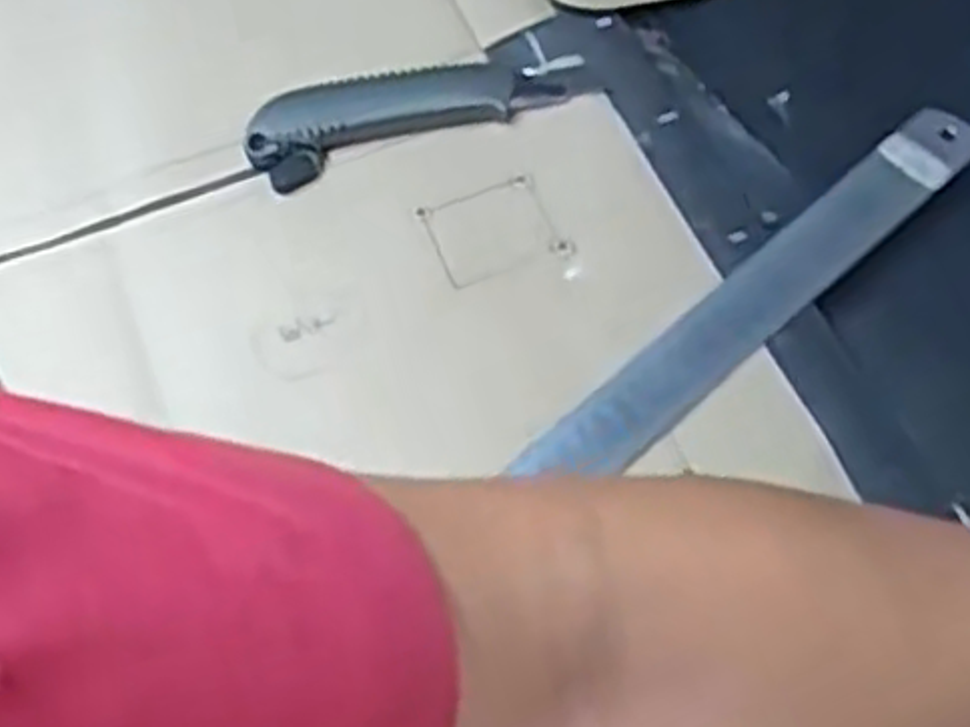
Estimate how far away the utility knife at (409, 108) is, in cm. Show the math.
Edge pixels: (252, 168), (569, 60)
True span parallel to the image plane ≈ 15.6 cm
Apparent span = sqrt((569 - 252)^2 + (168 - 60)^2) = 335 px
Focal length ≈ 1220 px
Distance from the camera = focal length * true span / apparent span = 1220 * 15.6 / 335 = 56.8 cm
